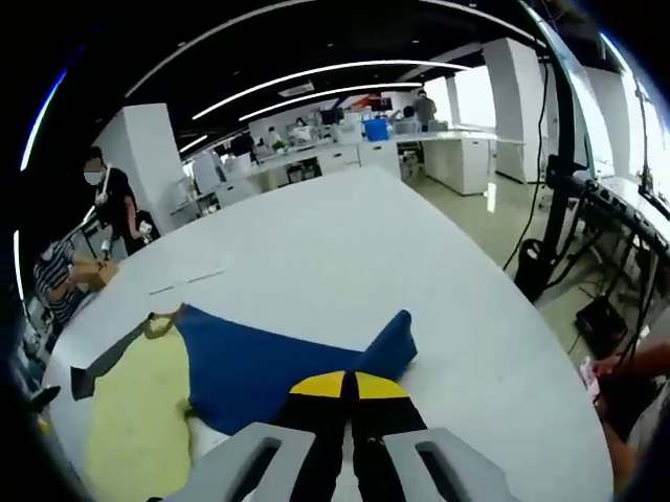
depth from camera for the blue sleeve at pixel 277,366
Answer in m. Return JSON.
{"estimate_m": 0.21}

depth from camera for pixel 472,236
Answer in m. Return JSON.
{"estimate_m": 1.65}

depth from camera for pixel 236,316
Answer in m. Return JSON.
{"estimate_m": 0.29}

